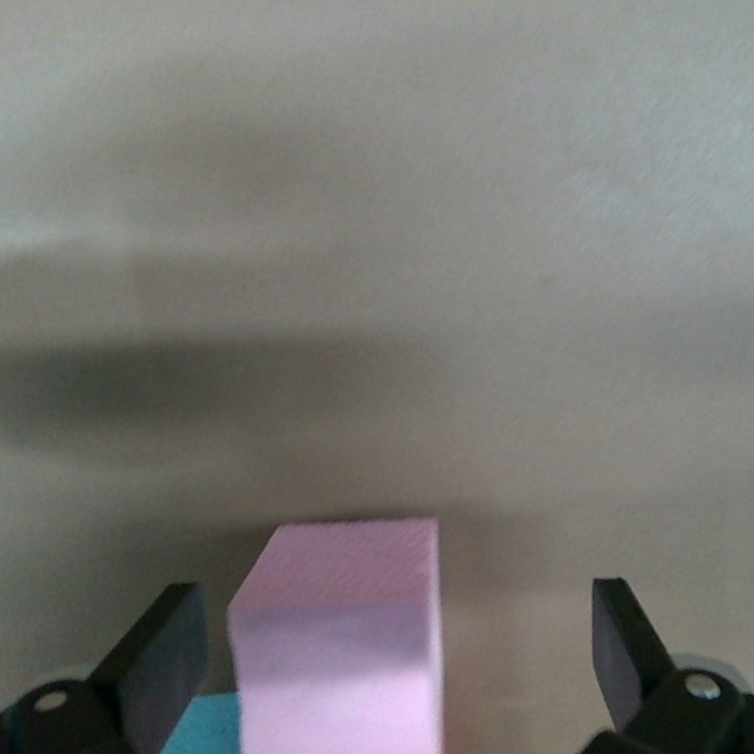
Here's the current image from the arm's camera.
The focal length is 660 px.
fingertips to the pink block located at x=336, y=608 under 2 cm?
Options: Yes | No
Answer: No
